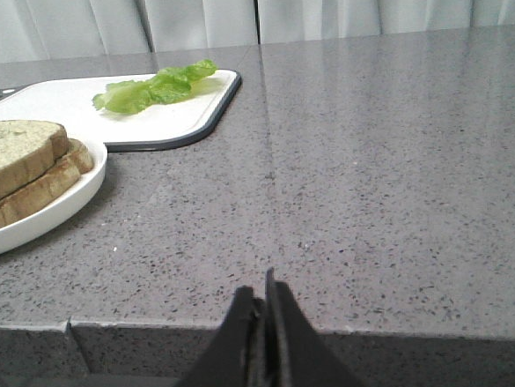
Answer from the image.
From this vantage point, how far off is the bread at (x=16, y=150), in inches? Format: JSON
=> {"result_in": 12.2}
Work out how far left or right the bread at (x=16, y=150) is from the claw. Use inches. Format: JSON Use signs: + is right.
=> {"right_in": -6.8}
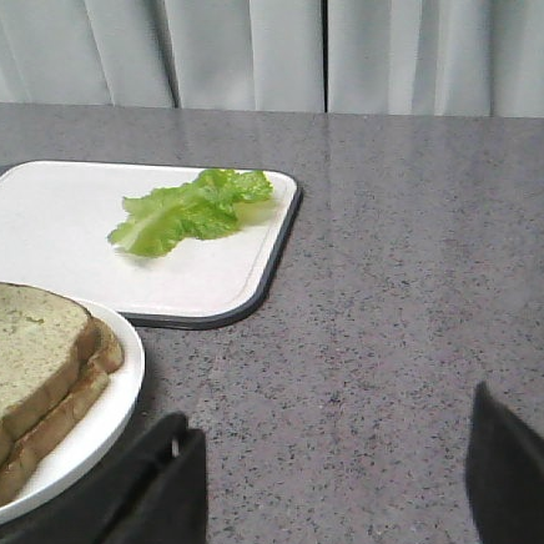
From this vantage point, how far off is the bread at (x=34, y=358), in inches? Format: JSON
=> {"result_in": 13.1}
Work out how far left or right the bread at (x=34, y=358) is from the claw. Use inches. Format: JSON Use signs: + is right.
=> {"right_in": -6.2}
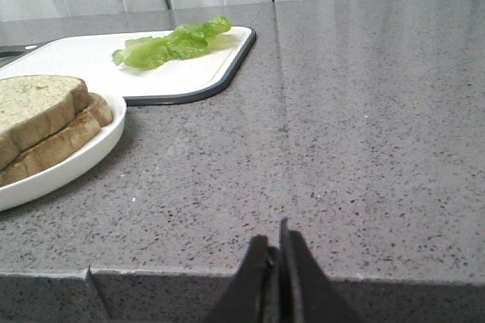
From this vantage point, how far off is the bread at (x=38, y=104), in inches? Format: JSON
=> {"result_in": 12.2}
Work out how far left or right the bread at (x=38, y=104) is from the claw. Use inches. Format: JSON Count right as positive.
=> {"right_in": -6.8}
